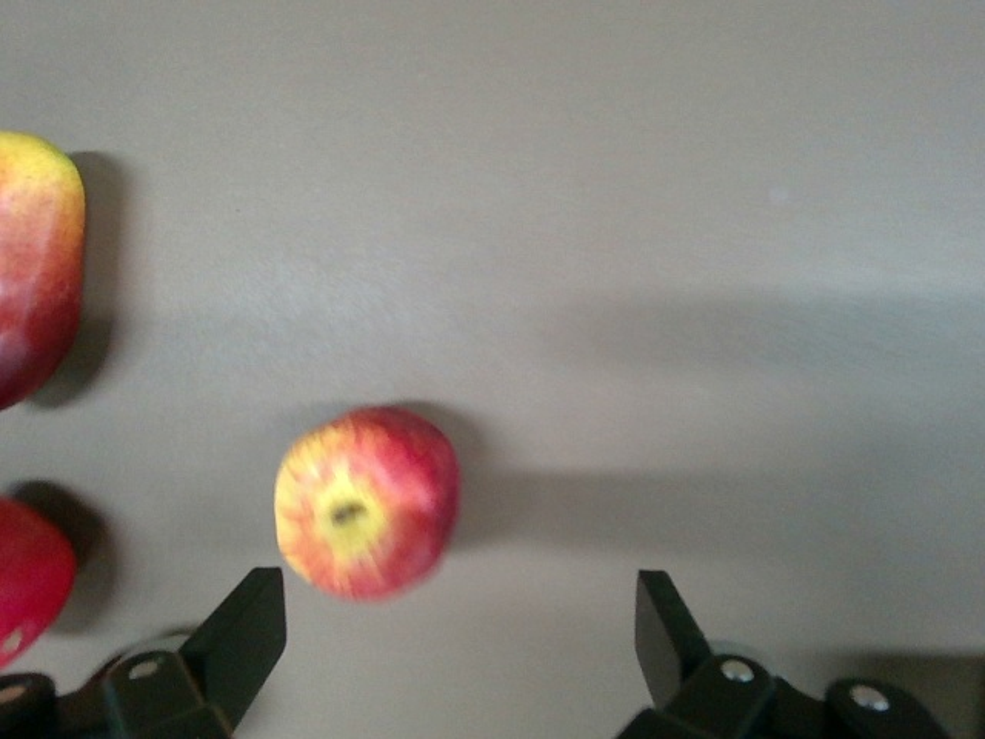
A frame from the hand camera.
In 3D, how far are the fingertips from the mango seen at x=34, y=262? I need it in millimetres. approximately 218 mm
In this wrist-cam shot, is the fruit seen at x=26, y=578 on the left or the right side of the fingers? left
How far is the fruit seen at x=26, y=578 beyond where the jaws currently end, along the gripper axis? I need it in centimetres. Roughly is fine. approximately 8 cm
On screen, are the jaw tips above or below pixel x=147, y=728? above
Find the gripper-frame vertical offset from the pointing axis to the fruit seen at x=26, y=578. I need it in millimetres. down 29 mm
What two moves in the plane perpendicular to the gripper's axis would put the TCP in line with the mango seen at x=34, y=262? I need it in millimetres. left 175 mm; up 101 mm
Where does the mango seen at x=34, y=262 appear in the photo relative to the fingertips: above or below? above
